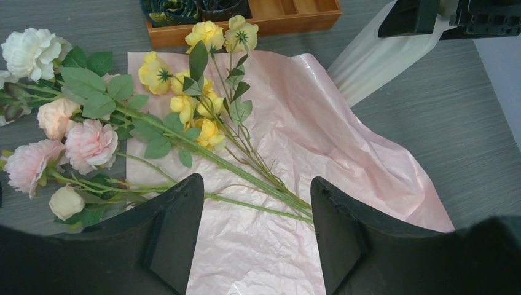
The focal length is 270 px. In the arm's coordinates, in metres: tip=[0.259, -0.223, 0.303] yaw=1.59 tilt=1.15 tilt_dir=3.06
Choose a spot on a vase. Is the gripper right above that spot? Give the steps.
Vase: pixel (223, 13)
Where the gripper would land: (215, 206)
Offset right in the picture ≈ -0.008 m, ignoring height (the point only appears right of the landing spot because of the viewpoint)
Offset up in the picture ≈ 0.294 m
Picture right, in the arm's axes = (cos(yaw), sin(yaw)) = (cos(1.59), sin(1.59)) = (-0.019, 1.000)
Picture up, in the arm's axes = (-sin(yaw), cos(yaw)) = (-1.000, -0.019)
Move = offset right · picture right + offset up · picture up = -0.008 · (-0.019, 1.000) + 0.294 · (-1.000, -0.019) = (-0.294, -0.014) m
Target = tip + move = (0.259, -0.223) + (-0.294, -0.014) = (-0.035, -0.237) m
Length of the move = √((-0.294)² + (-0.014)²) = 0.294 m
Lined up (within 0.02 m)? 0.294 ≥ 0.02, so no
